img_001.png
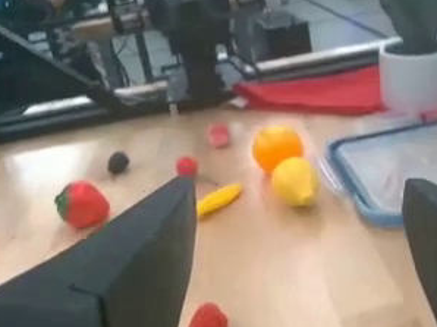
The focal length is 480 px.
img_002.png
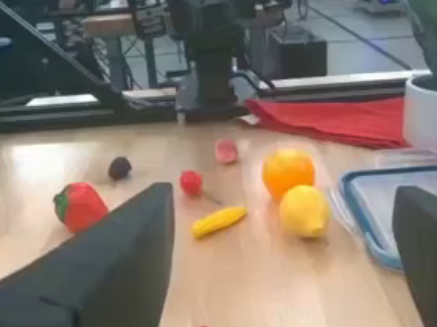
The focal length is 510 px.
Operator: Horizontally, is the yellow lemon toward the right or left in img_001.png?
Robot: right
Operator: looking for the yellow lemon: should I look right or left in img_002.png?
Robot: right
